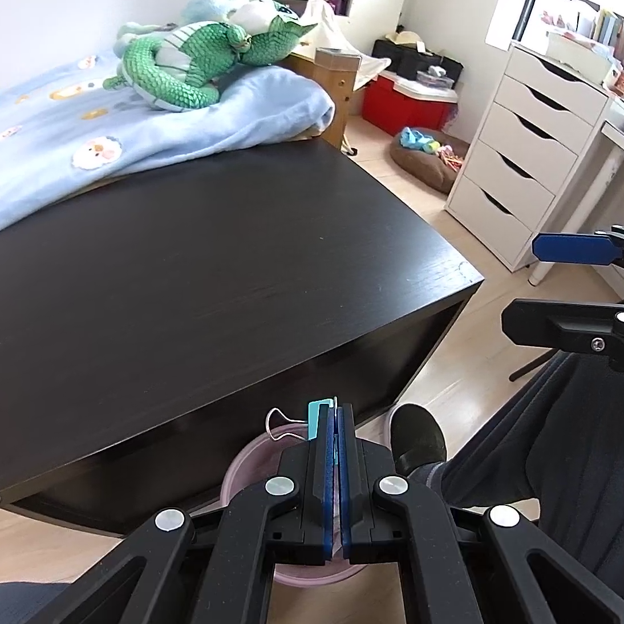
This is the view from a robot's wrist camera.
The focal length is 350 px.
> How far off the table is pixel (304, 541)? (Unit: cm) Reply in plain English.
Measured up from the table, pixel (304, 541) is at 17.3 cm.
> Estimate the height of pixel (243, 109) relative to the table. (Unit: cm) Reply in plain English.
Pixel (243, 109) is 5.0 cm above the table.
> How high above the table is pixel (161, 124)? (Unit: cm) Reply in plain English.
Measured up from the table, pixel (161, 124) is at 5.3 cm.
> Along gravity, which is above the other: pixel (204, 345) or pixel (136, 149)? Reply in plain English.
The one that's higher is pixel (136, 149).
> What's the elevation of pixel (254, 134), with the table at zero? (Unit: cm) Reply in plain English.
Measured up from the table, pixel (254, 134) is at 2.3 cm.
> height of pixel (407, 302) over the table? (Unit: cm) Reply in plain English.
Pixel (407, 302) is 0.0 cm above the table.
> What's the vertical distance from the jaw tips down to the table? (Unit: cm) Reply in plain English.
The fingertips are 12.9 cm off the table.
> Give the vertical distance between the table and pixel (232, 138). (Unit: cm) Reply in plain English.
Relative to the table, the height of pixel (232, 138) is 2.3 cm.
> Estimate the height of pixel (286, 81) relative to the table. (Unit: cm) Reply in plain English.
Relative to the table, the height of pixel (286, 81) is 9.1 cm.
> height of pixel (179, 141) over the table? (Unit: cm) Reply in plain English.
Measured up from the table, pixel (179, 141) is at 3.2 cm.
